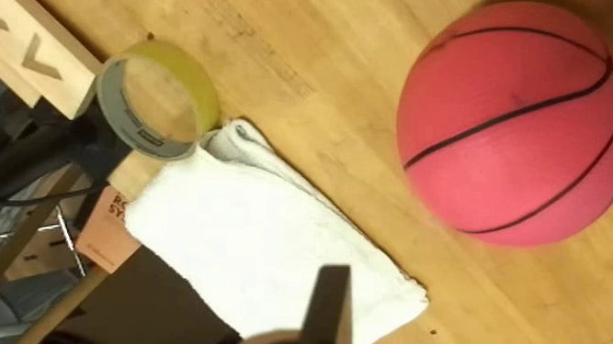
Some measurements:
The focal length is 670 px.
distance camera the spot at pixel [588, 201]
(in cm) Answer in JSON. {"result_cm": 27.6}
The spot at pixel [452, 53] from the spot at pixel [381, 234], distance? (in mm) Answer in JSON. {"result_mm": 218}
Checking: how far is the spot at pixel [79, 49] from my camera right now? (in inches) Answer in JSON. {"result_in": 19.4}
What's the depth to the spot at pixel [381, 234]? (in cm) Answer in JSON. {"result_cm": 48.2}
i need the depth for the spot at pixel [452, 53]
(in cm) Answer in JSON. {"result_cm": 28.7}
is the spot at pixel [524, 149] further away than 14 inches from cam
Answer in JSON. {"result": false}
